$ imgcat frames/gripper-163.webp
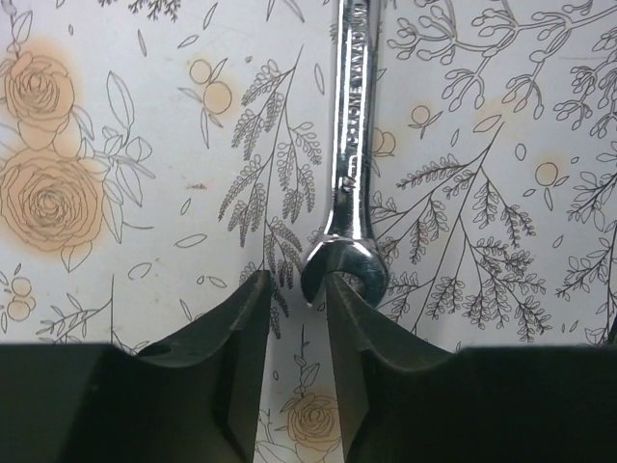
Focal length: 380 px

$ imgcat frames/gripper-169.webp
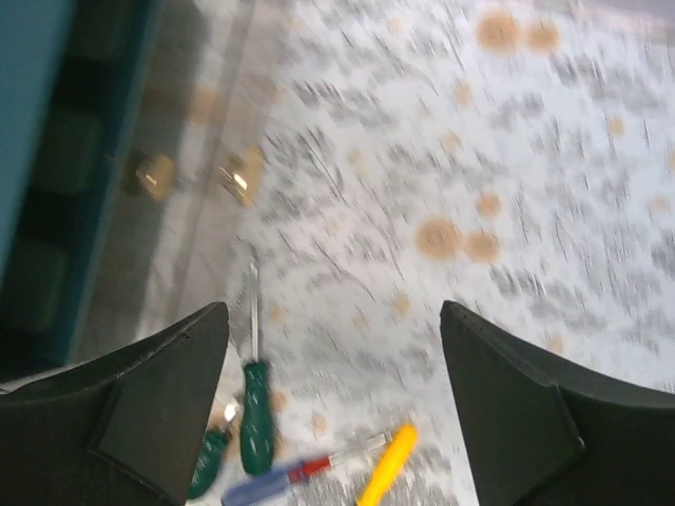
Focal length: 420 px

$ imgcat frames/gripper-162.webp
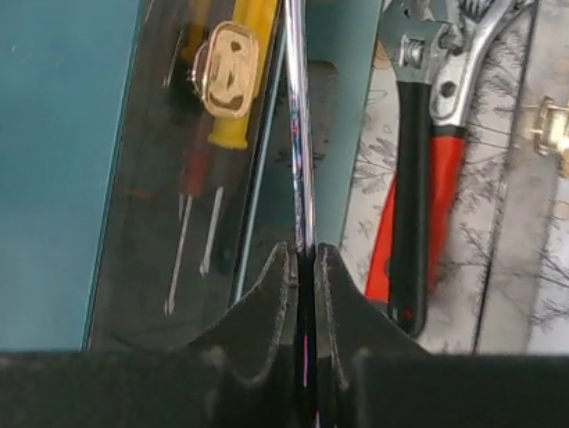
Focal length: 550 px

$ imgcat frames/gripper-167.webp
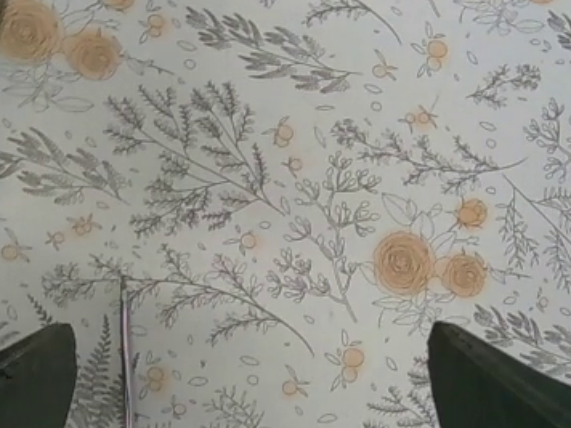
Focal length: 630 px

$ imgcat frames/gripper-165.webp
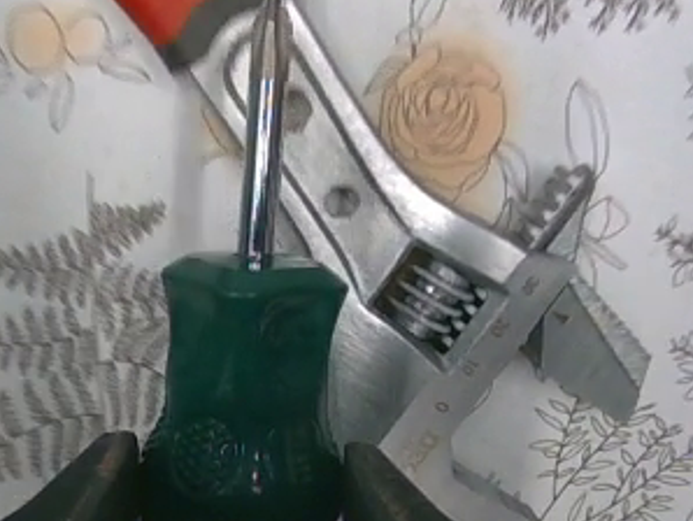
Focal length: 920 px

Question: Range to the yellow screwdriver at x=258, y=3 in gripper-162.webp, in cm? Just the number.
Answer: 24.8

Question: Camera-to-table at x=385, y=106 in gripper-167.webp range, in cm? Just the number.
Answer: 40.0

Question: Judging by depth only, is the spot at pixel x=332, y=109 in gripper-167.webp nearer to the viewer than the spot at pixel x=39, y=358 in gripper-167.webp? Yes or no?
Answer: no

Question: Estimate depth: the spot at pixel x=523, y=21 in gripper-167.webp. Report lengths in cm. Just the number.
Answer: 42.7

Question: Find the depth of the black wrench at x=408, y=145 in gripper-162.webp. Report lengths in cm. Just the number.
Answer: 27.4

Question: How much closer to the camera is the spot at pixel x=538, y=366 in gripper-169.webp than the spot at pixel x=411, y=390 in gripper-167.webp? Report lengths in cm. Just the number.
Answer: 29.3

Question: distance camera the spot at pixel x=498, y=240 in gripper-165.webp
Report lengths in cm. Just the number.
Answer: 18.6

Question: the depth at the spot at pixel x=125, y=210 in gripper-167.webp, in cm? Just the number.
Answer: 35.9

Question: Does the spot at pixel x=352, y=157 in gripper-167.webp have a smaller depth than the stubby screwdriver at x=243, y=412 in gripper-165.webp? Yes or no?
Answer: no

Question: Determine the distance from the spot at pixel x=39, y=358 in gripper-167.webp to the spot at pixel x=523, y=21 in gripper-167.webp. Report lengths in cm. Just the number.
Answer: 40.0

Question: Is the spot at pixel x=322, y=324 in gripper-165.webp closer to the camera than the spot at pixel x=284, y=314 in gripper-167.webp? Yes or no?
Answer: yes

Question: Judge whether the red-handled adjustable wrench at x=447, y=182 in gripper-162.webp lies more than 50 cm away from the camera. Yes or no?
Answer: no

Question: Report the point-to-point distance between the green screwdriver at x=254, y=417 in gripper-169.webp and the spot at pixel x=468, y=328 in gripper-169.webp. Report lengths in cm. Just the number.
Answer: 28.7

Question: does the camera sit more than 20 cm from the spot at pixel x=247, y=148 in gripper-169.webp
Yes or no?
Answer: yes

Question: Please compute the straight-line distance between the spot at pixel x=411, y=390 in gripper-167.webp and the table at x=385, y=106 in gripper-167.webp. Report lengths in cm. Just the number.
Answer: 17.5

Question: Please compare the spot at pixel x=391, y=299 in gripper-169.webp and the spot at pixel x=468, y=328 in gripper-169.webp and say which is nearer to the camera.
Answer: spot at pixel x=468, y=328 in gripper-169.webp

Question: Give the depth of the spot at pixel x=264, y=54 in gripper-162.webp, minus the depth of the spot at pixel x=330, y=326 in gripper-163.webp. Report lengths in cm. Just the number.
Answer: 11.1

